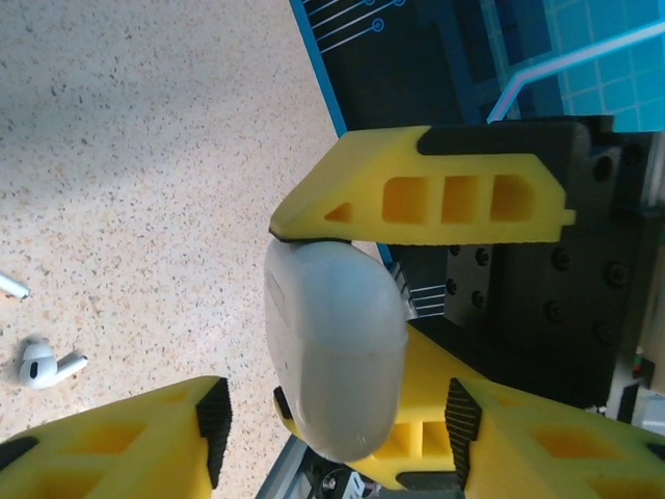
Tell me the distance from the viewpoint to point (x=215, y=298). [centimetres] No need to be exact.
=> That's 32 centimetres.
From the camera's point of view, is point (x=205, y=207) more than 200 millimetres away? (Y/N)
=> Y
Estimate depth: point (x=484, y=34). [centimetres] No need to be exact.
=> Around 54 centimetres.
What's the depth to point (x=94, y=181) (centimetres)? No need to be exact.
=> I'd estimate 25 centimetres.
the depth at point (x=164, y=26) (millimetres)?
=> Estimated at 333 millimetres.
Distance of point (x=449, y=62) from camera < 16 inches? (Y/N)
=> N
